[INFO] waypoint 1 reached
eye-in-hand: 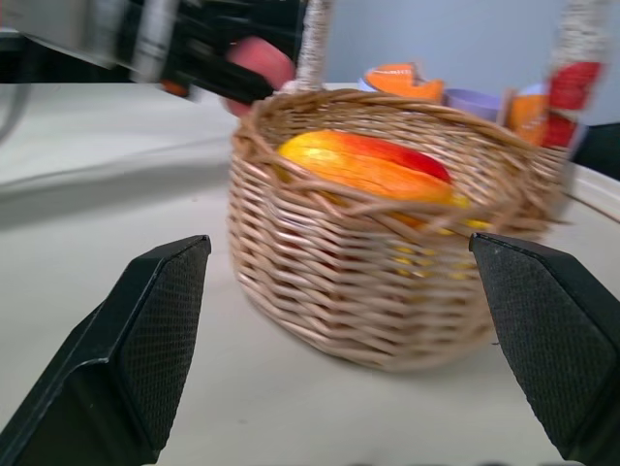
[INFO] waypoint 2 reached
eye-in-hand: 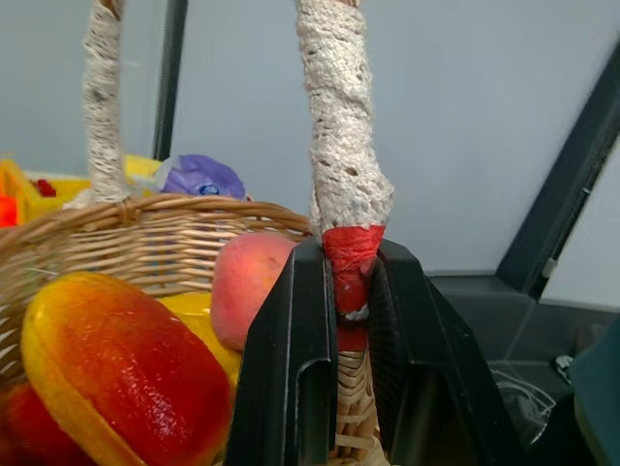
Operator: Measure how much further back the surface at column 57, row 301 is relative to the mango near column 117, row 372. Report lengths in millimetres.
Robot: 24 mm
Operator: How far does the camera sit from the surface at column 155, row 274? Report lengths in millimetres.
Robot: 243 mm
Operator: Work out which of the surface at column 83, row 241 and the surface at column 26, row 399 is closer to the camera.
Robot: The surface at column 26, row 399
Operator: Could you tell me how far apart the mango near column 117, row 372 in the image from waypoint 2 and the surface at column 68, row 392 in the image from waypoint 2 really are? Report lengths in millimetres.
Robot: 18 mm
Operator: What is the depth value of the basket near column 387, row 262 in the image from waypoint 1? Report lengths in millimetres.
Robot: 169 mm
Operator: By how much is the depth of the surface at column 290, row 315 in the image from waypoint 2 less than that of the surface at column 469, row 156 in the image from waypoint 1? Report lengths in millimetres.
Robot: 233 mm
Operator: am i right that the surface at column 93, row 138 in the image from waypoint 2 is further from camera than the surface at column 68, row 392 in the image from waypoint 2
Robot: Yes
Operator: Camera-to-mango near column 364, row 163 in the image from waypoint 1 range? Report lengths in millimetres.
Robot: 217 mm
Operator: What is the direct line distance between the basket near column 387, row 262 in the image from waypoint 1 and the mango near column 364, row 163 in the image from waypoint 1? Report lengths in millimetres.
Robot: 71 mm
